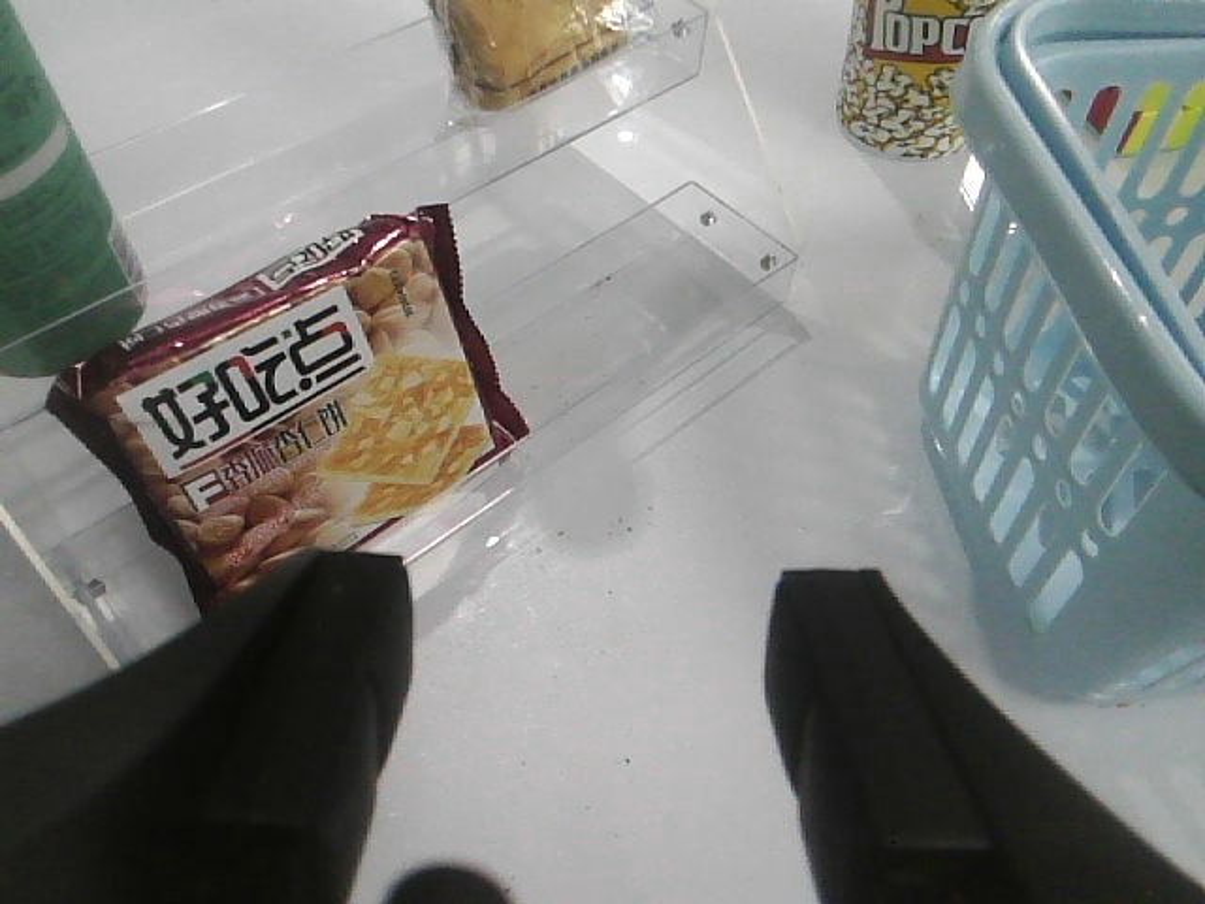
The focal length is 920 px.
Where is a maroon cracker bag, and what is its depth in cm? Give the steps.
Position in the image: (298, 409)
Edges: (133, 494), (473, 324)
Span in pixels = sqrt((473 - 133)^2 + (494 - 324)^2) = 380 px
Physical span ≈ 13.4 cm
Depth = focal length * physical span / span in pixels = 920 * 13.4 / 380 = 32.4 cm
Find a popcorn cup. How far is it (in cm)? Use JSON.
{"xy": [906, 42], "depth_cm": 50.4}
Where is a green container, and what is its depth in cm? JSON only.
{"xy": [68, 268], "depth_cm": 29.7}
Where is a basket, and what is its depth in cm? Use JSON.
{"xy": [1064, 377], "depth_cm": 29.9}
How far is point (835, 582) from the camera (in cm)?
10.7
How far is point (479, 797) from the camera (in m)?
0.337
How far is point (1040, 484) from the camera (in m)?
0.330
